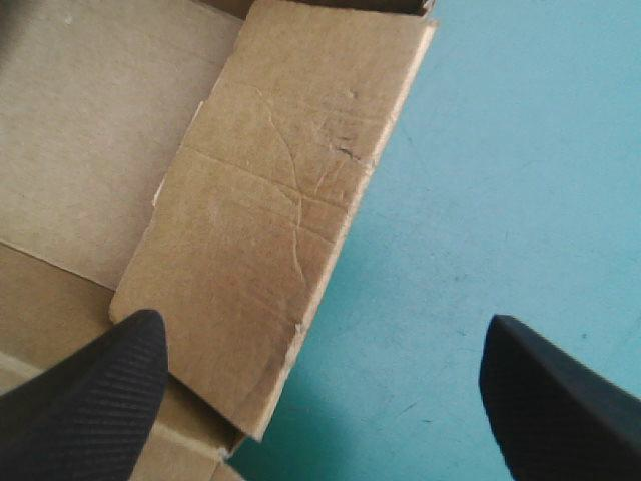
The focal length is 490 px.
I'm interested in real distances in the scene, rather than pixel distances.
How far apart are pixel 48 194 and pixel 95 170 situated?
0.03m

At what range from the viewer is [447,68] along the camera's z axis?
0.999 feet

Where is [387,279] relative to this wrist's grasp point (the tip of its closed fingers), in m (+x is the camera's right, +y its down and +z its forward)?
(0.040, 0.005, 0.177)

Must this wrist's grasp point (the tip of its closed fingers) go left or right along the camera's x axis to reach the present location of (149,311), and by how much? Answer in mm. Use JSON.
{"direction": "left", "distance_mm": 41}

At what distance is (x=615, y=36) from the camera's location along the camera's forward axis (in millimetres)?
305

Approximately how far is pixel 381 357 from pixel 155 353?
0.20 meters

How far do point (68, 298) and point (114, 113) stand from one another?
0.368 ft

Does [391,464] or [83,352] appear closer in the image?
[83,352]

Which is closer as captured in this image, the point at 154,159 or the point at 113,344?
the point at 113,344

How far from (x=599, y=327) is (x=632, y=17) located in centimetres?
19.0

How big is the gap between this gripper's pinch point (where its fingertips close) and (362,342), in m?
0.18

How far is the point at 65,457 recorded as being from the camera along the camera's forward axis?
0.08 metres

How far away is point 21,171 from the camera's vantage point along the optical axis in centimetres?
29.5

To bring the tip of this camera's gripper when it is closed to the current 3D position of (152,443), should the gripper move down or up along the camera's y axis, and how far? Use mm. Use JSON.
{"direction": "down", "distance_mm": 46}

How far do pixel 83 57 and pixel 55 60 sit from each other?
0.02 metres

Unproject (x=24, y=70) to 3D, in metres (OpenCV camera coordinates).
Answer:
(-0.175, -0.087, 0.296)

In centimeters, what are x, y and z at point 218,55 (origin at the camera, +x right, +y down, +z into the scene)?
(-6.1, -9.7, 30.0)

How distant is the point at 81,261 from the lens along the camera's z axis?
0.29 m

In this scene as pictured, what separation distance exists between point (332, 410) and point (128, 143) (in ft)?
0.66

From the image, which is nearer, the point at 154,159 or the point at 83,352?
the point at 83,352

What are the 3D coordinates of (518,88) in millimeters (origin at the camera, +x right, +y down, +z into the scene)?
(121, -78, 304)

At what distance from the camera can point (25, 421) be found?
0.07 metres

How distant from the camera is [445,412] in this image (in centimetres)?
29.8

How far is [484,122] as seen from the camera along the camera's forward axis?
0.30 m

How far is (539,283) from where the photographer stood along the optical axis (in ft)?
0.98
